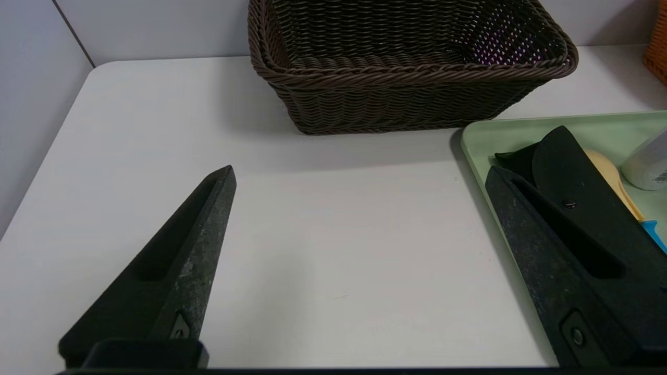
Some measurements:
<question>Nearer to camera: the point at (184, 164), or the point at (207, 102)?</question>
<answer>point at (184, 164)</answer>
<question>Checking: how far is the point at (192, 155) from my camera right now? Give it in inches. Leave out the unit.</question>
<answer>13.6</answer>
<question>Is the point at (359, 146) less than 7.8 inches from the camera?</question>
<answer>no</answer>
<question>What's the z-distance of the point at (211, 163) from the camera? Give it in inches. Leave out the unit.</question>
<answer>13.4</answer>
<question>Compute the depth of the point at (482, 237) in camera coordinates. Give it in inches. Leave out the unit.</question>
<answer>11.7</answer>
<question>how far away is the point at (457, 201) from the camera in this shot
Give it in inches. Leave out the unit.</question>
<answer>12.6</answer>
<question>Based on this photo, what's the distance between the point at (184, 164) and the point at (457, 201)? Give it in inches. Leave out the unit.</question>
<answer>10.7</answer>
